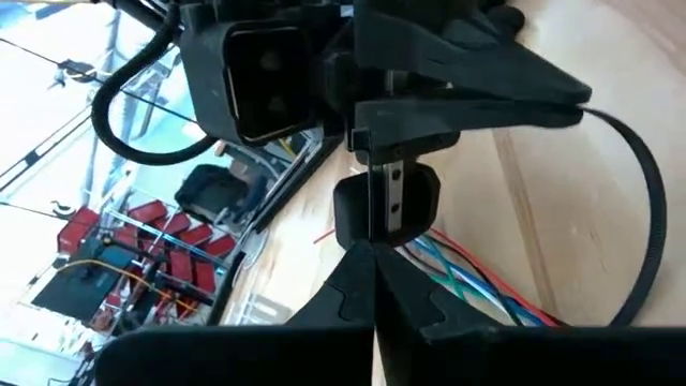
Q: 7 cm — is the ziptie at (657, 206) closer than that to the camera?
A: No.
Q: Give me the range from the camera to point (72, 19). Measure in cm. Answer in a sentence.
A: The range from the camera to point (72, 19) is 302 cm.
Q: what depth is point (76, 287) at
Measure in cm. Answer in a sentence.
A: From where the picture was taken, point (76, 287) is about 249 cm away.
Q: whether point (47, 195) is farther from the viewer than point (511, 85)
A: Yes.
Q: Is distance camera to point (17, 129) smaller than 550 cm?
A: Yes.
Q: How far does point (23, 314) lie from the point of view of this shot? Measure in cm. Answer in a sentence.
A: In camera coordinates, point (23, 314) has a depth of 256 cm.
